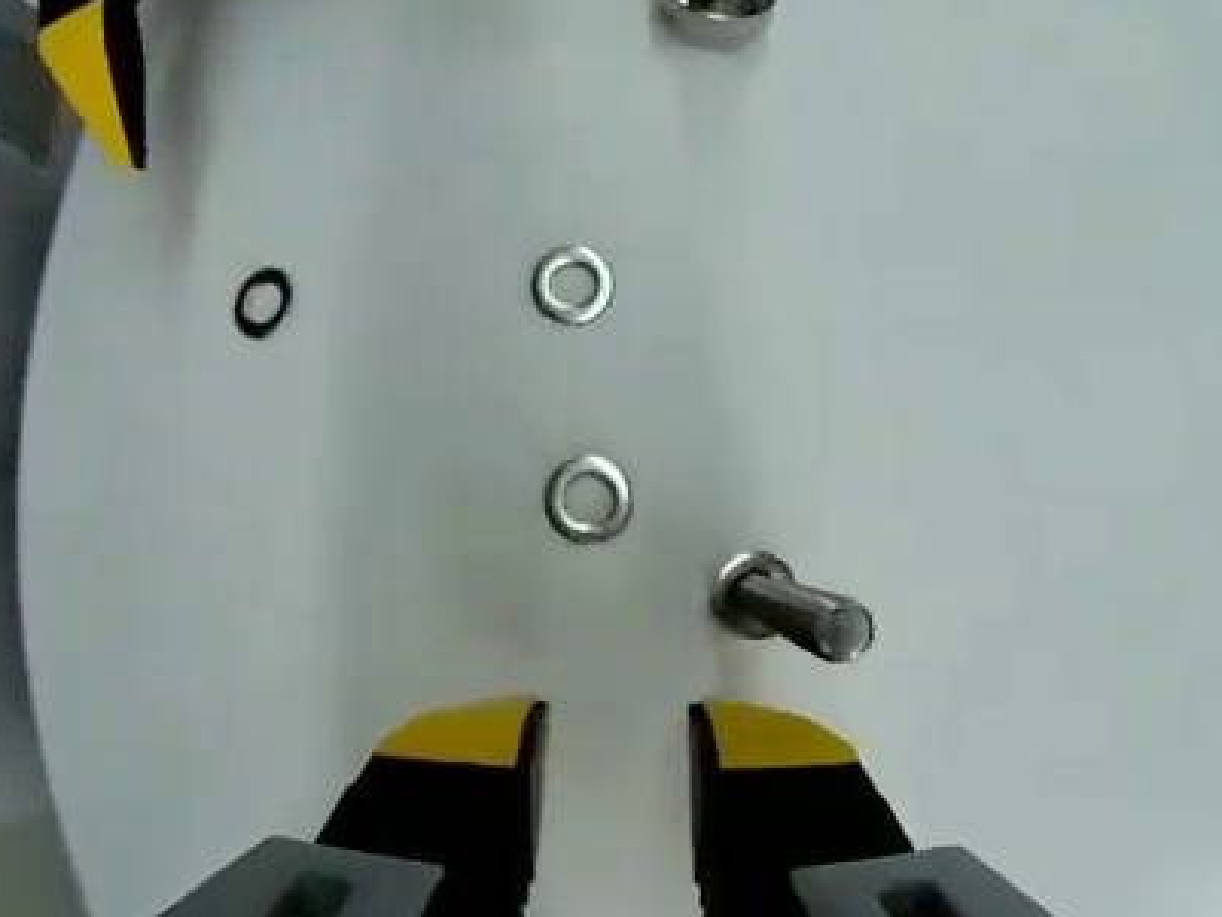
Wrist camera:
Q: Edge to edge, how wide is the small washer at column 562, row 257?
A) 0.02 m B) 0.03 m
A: A
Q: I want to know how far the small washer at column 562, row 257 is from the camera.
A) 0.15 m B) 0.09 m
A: A
